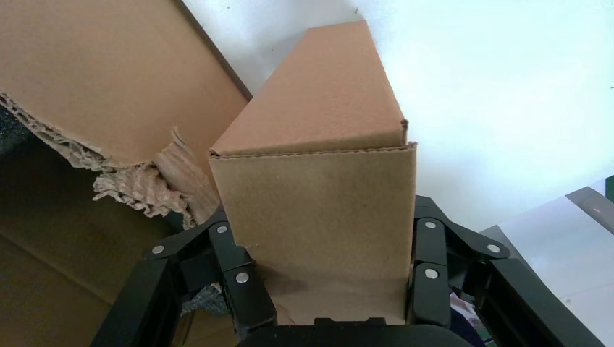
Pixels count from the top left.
1. distance camera the box seen at (318, 181)
Report lengths in centimeters. Leave out the unit. If it isn't there, say None.
8.5
2. How far is pixel (284, 256) located from pixel (514, 195) (centimeters)? Leave out the unit.
38.7
